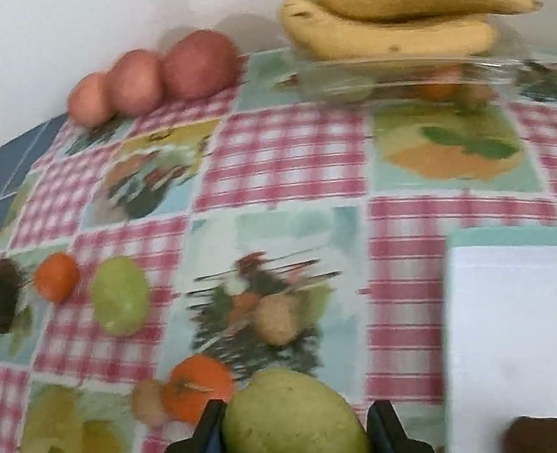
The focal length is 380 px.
Question: The checked pink tablecloth at <285, 162> to the bananas at <396, 18>, how far in inches? No need to be exact.
Answer: 6 inches

Question: In this photo, does the point at <100, 162> lie less than 6 inches from the point the shot was taken from? (Y/N)
Answer: N

Question: Looking at this photo, what's the depth of the point at <106, 306> in inches? No need to be exact.
Answer: 8 inches

Question: Is distance camera to the bananas at <396, 18> smaller than 4.8 inches? (Y/N)
Answer: N

